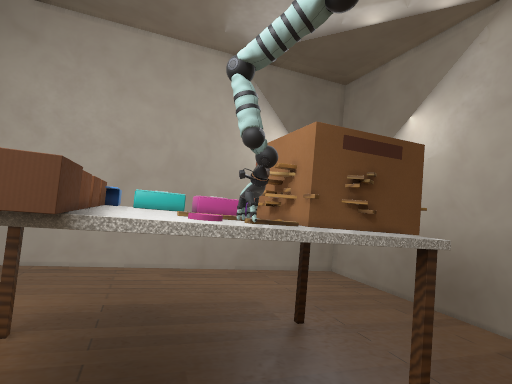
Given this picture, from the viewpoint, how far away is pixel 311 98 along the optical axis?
4286mm

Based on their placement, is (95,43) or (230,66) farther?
(95,43)

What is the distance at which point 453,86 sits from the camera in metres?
2.881

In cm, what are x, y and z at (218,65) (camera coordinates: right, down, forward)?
(-46.7, -157.7, 382.3)

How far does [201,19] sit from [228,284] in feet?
9.037

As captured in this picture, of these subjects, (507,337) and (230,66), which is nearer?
(230,66)

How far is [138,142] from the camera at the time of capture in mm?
3475

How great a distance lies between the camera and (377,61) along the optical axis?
373.6 centimetres

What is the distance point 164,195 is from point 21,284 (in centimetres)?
170.6

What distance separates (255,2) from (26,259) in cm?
336.9

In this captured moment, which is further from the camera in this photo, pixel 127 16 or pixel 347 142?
pixel 127 16

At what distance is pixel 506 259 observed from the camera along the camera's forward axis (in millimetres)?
2320

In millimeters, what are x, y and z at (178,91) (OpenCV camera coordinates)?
(-921, -1194, 3643)

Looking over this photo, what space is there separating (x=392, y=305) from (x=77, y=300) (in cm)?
265.6

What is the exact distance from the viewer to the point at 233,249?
3843mm

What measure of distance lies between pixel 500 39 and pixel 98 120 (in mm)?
3846

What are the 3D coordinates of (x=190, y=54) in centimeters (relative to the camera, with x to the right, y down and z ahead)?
(-79.1, -166.0, 370.2)

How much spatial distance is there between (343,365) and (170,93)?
3.230 m

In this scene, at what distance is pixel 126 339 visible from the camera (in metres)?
1.682

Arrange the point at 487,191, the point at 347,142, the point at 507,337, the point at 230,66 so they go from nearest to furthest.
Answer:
the point at 230,66
the point at 347,142
the point at 507,337
the point at 487,191

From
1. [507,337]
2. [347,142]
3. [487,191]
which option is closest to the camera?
[347,142]

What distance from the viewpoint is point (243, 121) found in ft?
3.191

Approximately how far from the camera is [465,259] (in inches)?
102.62
